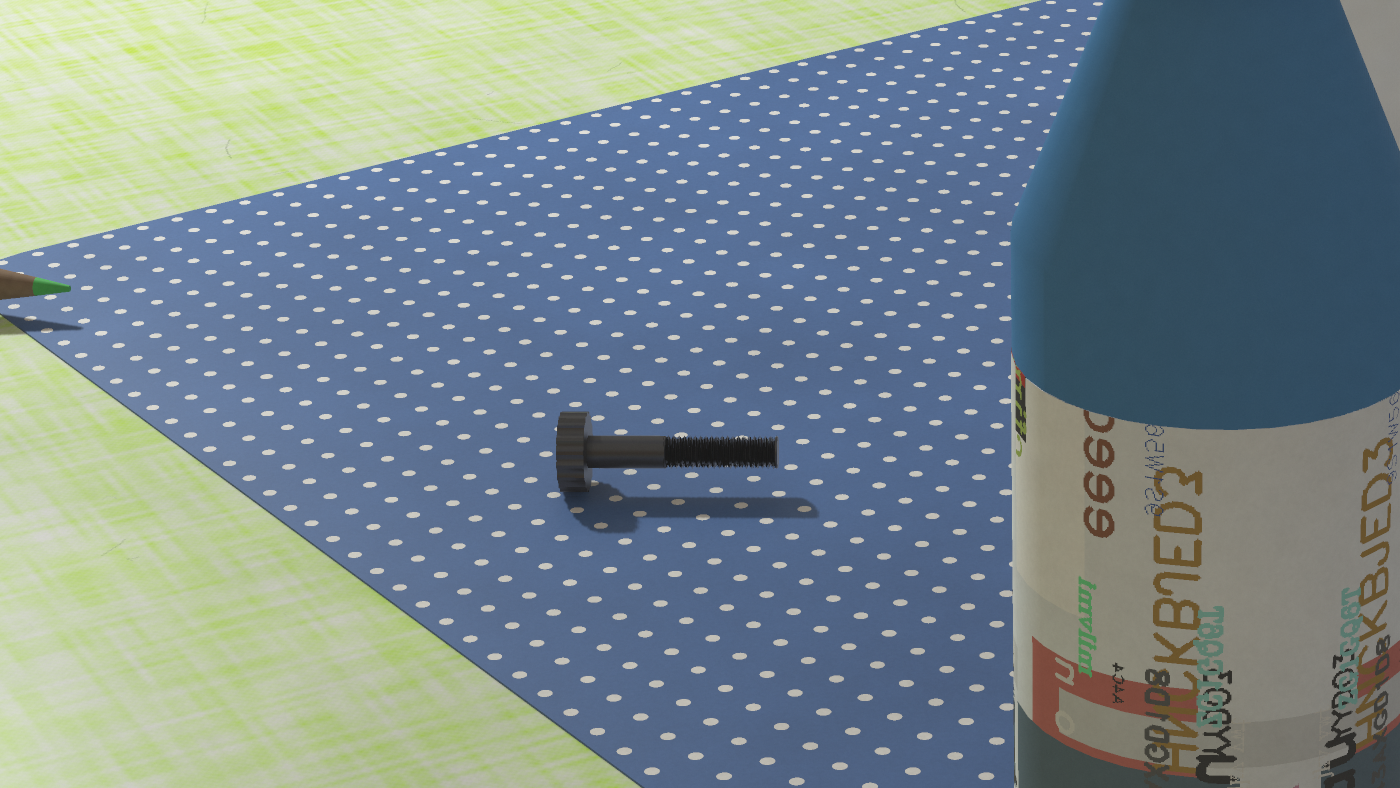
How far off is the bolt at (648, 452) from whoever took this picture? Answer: Depth: 700 millimetres.
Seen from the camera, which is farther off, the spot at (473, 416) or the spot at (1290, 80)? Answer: The spot at (473, 416) is more distant.
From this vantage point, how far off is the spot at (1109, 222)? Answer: The camera is 479 millimetres from the spot at (1109, 222).
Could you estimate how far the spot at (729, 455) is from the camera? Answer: Roughly 699 millimetres.
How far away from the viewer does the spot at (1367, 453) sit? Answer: The camera is 487 millimetres from the spot at (1367, 453).
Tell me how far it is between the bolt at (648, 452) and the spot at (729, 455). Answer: Straight line: 14 millimetres.
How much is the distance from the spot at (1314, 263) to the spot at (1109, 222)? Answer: It comes to 25 millimetres.
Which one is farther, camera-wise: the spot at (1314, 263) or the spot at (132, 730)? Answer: The more distant is the spot at (132, 730).
